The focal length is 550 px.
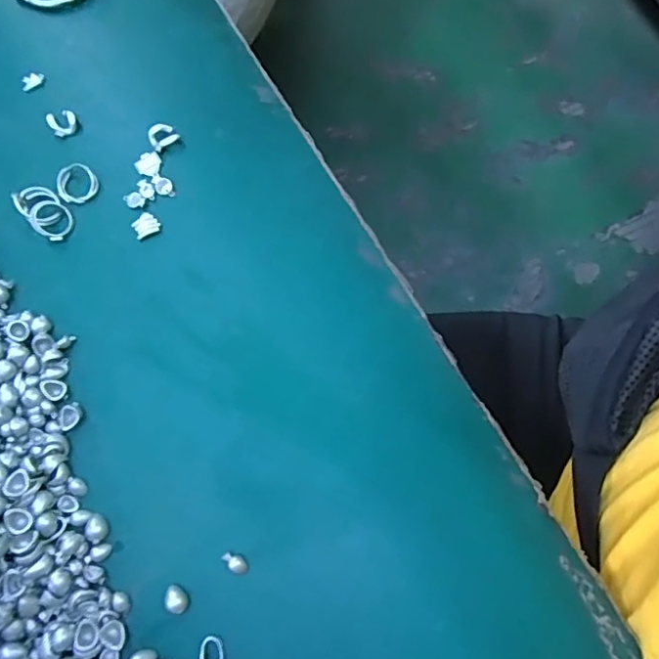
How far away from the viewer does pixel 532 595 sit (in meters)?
0.243

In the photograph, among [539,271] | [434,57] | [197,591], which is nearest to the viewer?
[197,591]

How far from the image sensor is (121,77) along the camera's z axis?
12.87 inches

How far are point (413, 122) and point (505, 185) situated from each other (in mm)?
230

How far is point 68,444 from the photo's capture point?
267 millimetres

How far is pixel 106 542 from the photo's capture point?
257 mm

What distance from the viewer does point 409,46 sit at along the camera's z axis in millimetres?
1179

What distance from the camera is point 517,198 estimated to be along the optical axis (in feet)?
3.535

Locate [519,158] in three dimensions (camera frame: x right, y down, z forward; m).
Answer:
(0.380, -0.341, 1.093)

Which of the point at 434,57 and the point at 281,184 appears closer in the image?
the point at 281,184

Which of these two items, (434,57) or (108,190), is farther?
(434,57)

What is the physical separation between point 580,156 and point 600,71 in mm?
187

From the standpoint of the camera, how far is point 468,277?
103.9cm

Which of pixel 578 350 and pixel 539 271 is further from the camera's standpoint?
pixel 539 271

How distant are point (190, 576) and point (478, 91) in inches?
44.35

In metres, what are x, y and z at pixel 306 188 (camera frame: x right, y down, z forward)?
(-0.013, -0.078, 0.301)

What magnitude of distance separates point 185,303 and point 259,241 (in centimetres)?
5.2

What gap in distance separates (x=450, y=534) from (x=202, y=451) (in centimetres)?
12.3

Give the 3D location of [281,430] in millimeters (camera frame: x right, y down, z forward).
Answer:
(-24, 50, 269)

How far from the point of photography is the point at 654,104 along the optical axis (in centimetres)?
110.0

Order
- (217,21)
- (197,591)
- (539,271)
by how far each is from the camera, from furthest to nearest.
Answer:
1. (539,271)
2. (217,21)
3. (197,591)

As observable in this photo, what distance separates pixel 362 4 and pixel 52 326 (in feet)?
3.901

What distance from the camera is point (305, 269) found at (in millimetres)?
289
